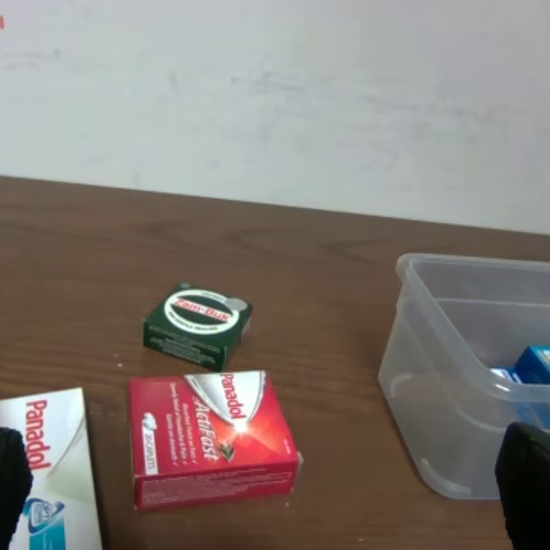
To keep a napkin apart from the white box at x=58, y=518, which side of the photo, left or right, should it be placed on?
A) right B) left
A
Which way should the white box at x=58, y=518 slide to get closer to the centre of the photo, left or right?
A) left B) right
B
